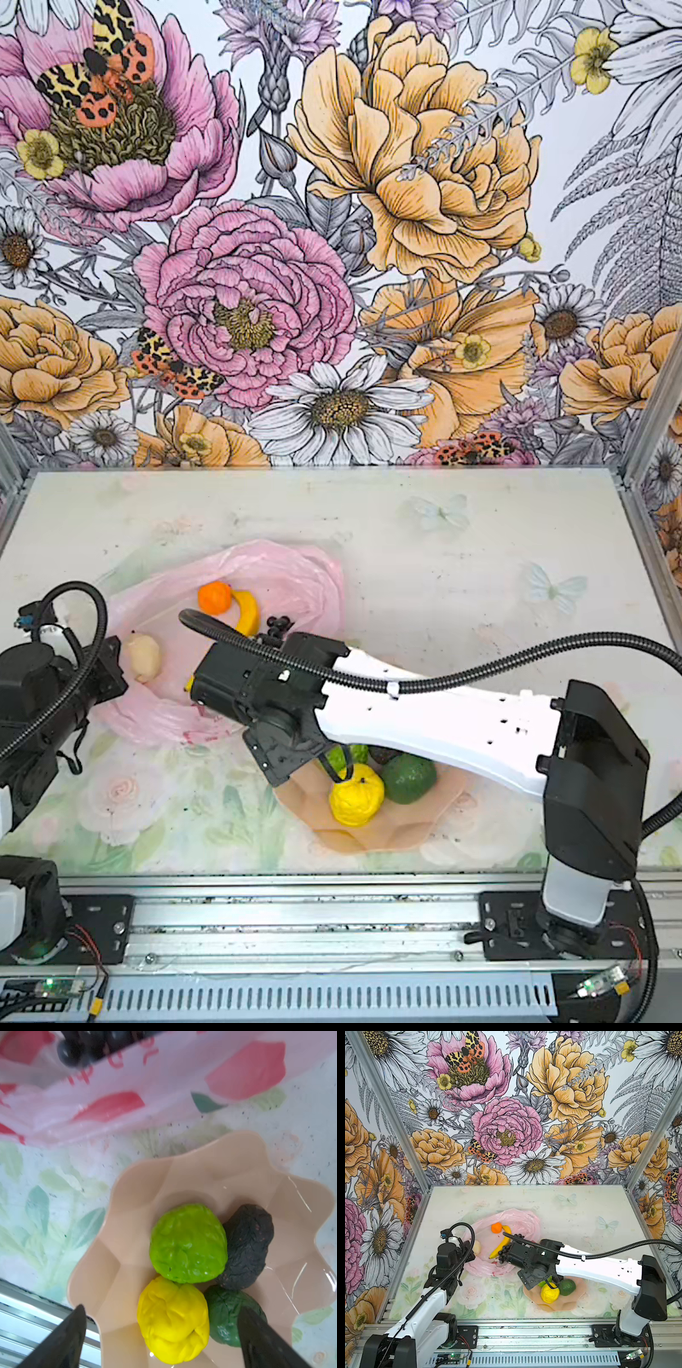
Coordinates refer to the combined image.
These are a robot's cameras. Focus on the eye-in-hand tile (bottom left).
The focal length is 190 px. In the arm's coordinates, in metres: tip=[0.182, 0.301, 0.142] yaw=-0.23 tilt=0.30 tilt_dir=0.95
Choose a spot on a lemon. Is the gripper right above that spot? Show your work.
Lemon: pixel (172, 1319)
Spot straight below the gripper: (151, 1259)
Gap right in the image ≈ 0.015 m
Gap up in the image ≈ -0.044 m
Image right, in the arm's axes = (cos(yaw), sin(yaw)) = (cos(-0.23), sin(-0.23)) = (0.974, -0.228)
Image up, in the arm's axes = (-sin(yaw), cos(yaw)) = (0.228, 0.974)
Move = gap right × image right + gap up × image up = 0.015 × (0.974, -0.228) + (-0.044) × (0.228, 0.974) = (0.005, -0.046) m
New position = tip + move = (0.182, 0.301) + (0.005, -0.046) = (0.187, 0.255) m
Distance to move = √(0.005² + (-0.046)²) = 0.046 m
Lined up (within 0.02 m)? 0.046 ≥ 0.02, so no
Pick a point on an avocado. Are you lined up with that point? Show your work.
Avocado: pixel (222, 1314)
Spot straight below the gripper: (151, 1259)
Gap right in the image ≈ 0.069 m
Gap up in the image ≈ -0.061 m
Image right, in the arm's axes = (cos(yaw), sin(yaw)) = (cos(-0.23), sin(-0.23)) = (0.974, -0.228)
Image up, in the arm's axes = (-sin(yaw), cos(yaw)) = (0.228, 0.974)
Move = gap right × image right + gap up × image up = 0.069 × (0.974, -0.228) + (-0.061) × (0.228, 0.974) = (0.053, -0.075) m
New position = tip + move = (0.182, 0.301) + (0.053, -0.075) = (0.235, 0.226) m
Distance to move = √(0.053² + (-0.075)²) = 0.092 m
Lined up (within 0.02 m)? 0.092 ≥ 0.02, so no
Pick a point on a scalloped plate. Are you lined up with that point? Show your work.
Scalloped plate: pixel (219, 1162)
Spot straight below the gripper: (151, 1259)
Gap right in the image ≈ 0.062 m
Gap up in the image ≈ 0.073 m
Image right, in the arm's axes = (cos(yaw), sin(yaw)) = (cos(-0.23), sin(-0.23)) = (0.974, -0.228)
Image up, in the arm's axes = (-sin(yaw), cos(yaw)) = (0.228, 0.974)
Move = gap right × image right + gap up × image up = 0.062 × (0.974, -0.228) + 0.073 × (0.228, 0.974) = (0.077, 0.057) m
New position = tip + move = (0.182, 0.301) + (0.077, 0.057) = (0.259, 0.358) m
Distance to move = √(0.077² + 0.057²) = 0.096 m
Lined up (within 0.02 m)? 0.096 ≥ 0.02, so no
